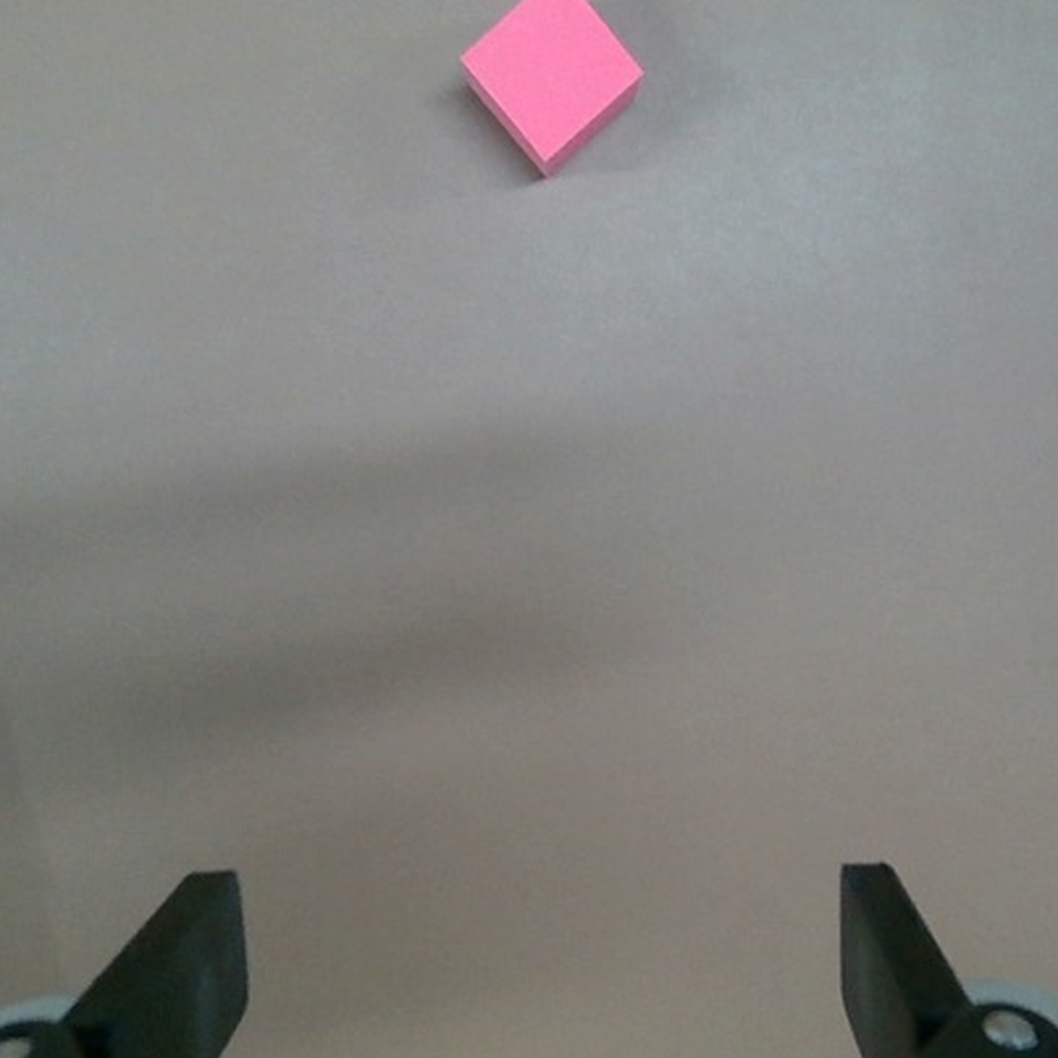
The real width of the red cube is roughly 6 centimetres.
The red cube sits 45 centimetres from the camera.
